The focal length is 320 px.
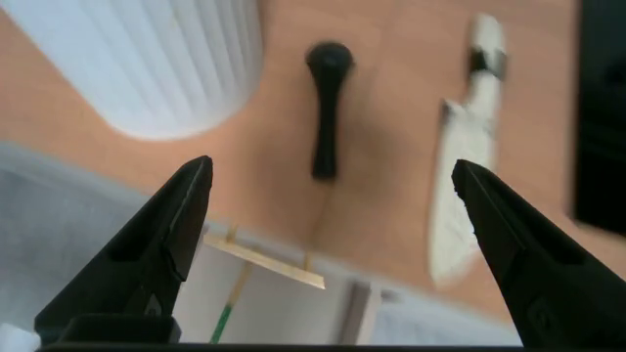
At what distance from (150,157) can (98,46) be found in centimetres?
9.5

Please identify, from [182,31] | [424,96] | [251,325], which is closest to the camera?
[182,31]

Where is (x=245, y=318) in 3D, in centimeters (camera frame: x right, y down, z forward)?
(-11.7, 24.9, 55.0)

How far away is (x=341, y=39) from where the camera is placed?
31.6 centimetres

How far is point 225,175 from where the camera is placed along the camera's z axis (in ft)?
0.83

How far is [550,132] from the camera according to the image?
29.1 centimetres

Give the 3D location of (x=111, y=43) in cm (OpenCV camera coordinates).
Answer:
(-11.9, -7.7, 18.8)

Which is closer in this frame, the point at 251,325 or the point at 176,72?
the point at 176,72

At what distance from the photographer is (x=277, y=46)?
0.31 metres

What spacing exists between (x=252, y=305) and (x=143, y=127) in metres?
0.40

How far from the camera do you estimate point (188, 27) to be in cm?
21.4

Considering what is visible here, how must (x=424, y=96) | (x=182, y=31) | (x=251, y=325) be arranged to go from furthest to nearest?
(x=251, y=325), (x=424, y=96), (x=182, y=31)

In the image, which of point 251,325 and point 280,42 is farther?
point 251,325

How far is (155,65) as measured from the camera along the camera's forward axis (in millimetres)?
215

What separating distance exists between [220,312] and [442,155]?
468 mm

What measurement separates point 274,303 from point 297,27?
44.8cm

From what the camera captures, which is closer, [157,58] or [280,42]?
[157,58]

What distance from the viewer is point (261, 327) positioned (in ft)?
1.79

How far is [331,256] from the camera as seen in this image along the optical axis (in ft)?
0.76

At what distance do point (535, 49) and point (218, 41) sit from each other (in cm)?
31.3

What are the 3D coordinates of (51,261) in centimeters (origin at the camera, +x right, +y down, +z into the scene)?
(-76.7, 25.8, 92.9)

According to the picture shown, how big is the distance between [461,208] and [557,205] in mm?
89

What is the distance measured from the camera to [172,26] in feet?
0.68
